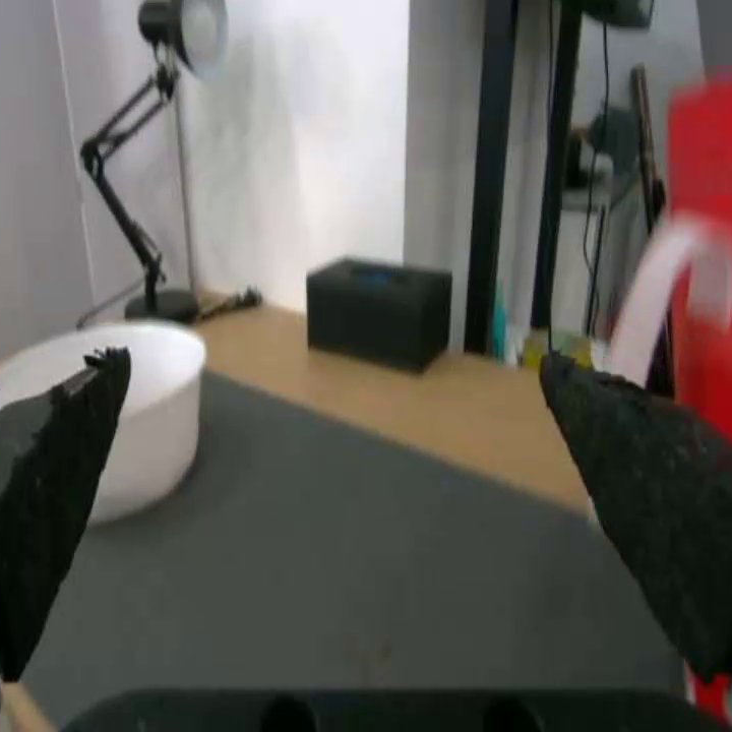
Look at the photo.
End to end, the black box @ (373, 311) spans about 22.7 cm.
From the viewpoint of this photo, the black box @ (373, 311) is 75.4 cm away.
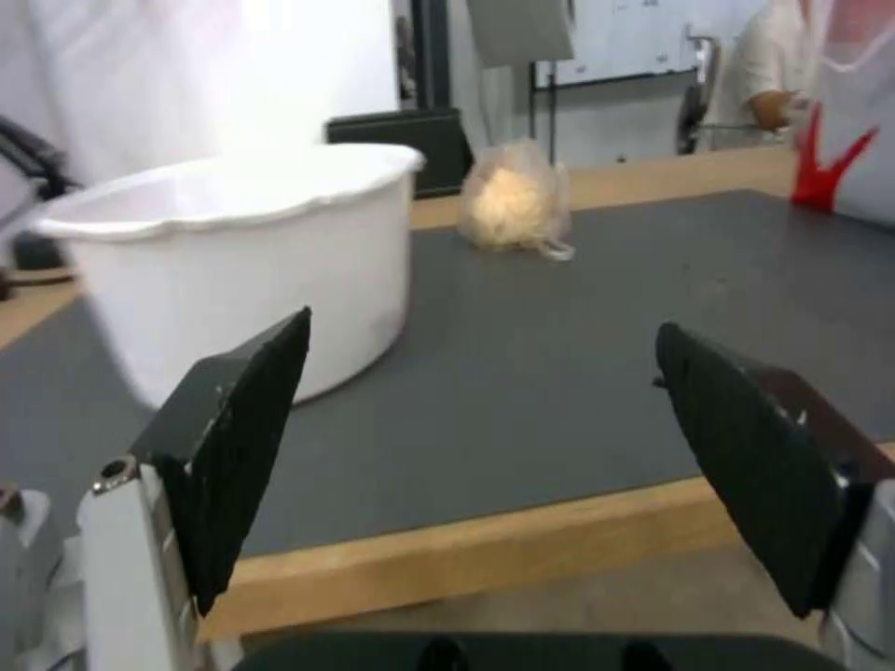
From the viewpoint of this photo, the knotted beige plastic-wrapped ball @ (514, 192) is 44.9 cm away.
